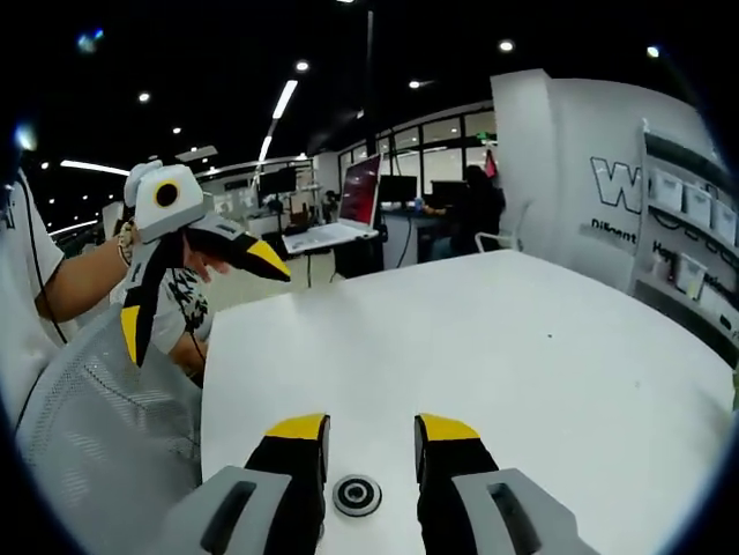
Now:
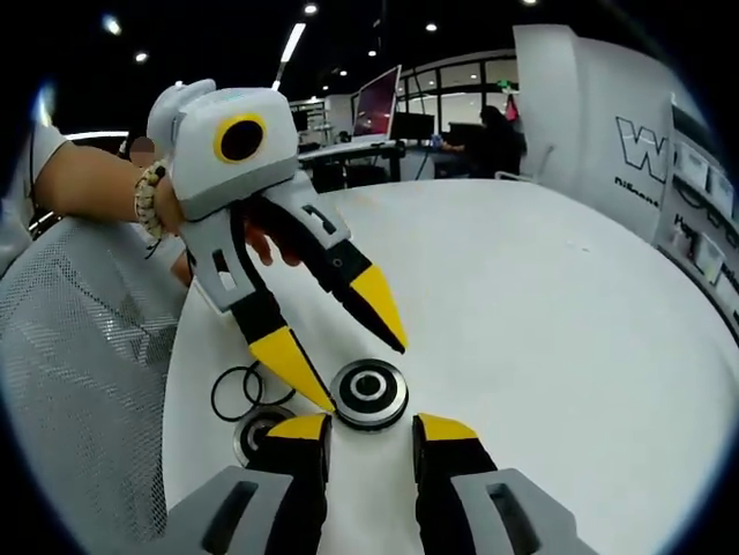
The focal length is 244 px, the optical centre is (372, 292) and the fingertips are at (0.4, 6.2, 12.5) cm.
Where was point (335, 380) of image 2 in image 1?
[334, 488]
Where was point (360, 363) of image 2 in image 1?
[350, 478]
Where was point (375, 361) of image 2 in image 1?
[359, 477]
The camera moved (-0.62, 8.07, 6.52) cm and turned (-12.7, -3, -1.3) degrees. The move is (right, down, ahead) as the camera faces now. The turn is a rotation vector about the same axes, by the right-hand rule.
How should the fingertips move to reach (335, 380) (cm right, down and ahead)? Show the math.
Same point in image 1: (334, 488)
Lens distortion: too large to triangulate
Estimated depth: about 13.1 cm
Right of the camera: about -2.1 cm
Down from the camera: about 5.0 cm
Offset = (right, down, depth) - fingertips = (-2.1, 5.0, 13.1) - (0.4, 6.2, 12.5) = (-2.5, -1.2, 0.6) cm
Between the fingers? maybe
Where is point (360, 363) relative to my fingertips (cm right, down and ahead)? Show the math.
Same point in image 1: (350, 478)
Lens distortion: too large to triangulate
Estimated depth: about 13.8 cm
Right of the camera = (x - centre x) * depth / focal length = (360 - 372) * 13.8 / 244 = -0.7 cm
Down from the camera = (y - centre y) * depth / focal length = (363 - 292) * 13.8 / 244 = 4.0 cm
Offset = (right, down, depth) - fingertips = (-0.7, 4.0, 13.8) - (0.4, 6.2, 12.5) = (-1.1, -2.2, 1.3) cm
Between the fingers? no
